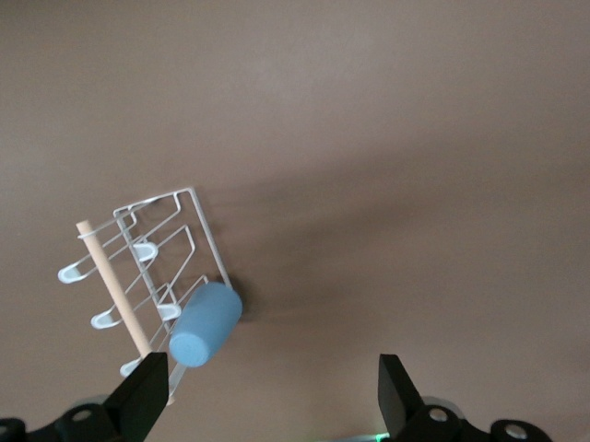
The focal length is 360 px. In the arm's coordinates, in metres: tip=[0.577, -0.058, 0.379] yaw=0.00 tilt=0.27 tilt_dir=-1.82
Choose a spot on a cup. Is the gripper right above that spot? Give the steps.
Cup: pixel (206, 324)
Spot straight below the gripper: (307, 177)
Gap right in the image ≈ -0.129 m
Gap up in the image ≈ -0.164 m
Image right, in the arm's axes = (cos(yaw), sin(yaw)) = (cos(0.00), sin(0.00)) = (1.000, 0.000)
Image up, in the arm's axes = (-sin(yaw), cos(yaw)) = (0.000, 1.000)
Move = gap right * image right + gap up * image up = -0.129 * (1.000, 0.000) + (-0.164) * (0.000, 1.000) = (-0.129, -0.164) m
New position = tip + move = (0.577, -0.058) + (-0.129, -0.164) = (0.448, -0.222) m
Distance to move = sqrt((-0.129)^2 + (-0.164)^2) = 0.209 m
Lined up (within 0.02 m)? 0.209 >= 0.02, so no
